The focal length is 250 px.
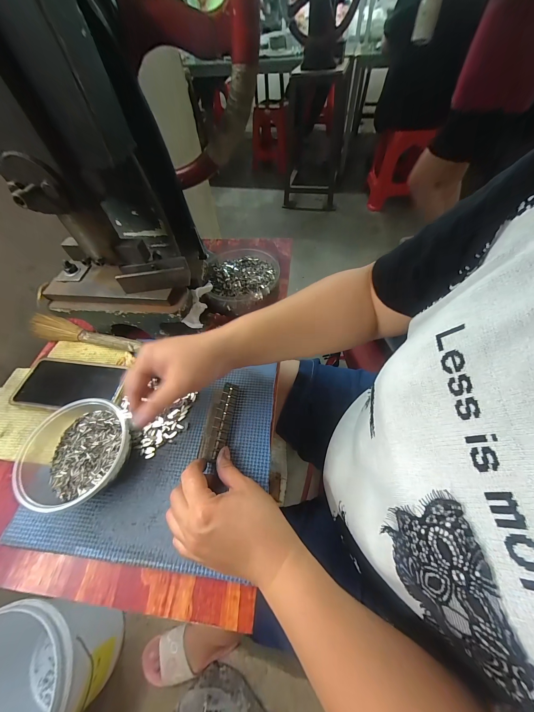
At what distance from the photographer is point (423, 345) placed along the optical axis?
19.5cm

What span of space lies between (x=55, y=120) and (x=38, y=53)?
0.135 feet

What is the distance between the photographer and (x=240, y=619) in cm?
22.8

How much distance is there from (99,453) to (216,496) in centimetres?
16.0

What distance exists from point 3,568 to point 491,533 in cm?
43.6

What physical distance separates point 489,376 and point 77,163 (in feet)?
1.30

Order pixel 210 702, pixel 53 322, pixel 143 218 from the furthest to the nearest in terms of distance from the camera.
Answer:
1. pixel 210 702
2. pixel 53 322
3. pixel 143 218

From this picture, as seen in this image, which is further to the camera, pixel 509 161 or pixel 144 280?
pixel 509 161

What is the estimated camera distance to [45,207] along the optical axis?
269 millimetres

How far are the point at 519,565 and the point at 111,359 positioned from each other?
0.46 m

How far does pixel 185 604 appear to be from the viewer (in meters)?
0.24

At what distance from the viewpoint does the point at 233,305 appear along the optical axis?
1.338 ft

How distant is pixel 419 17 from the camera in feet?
3.08

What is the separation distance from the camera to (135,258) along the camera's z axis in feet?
1.11

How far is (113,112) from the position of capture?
24.1 cm

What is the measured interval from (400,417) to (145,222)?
1.433 feet

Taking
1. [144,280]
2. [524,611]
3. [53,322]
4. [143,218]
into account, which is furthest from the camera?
[53,322]

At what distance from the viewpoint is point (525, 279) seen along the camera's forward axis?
0.15 m

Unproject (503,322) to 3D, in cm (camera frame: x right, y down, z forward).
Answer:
(14.7, -2.0, 15.5)

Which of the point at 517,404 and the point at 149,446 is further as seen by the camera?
the point at 149,446

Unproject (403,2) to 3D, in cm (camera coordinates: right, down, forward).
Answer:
(80.4, -208.4, 147.9)

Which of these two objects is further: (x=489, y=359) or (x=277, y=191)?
(x=277, y=191)

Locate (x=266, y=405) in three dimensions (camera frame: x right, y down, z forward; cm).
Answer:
(0.0, 6.5, 33.3)
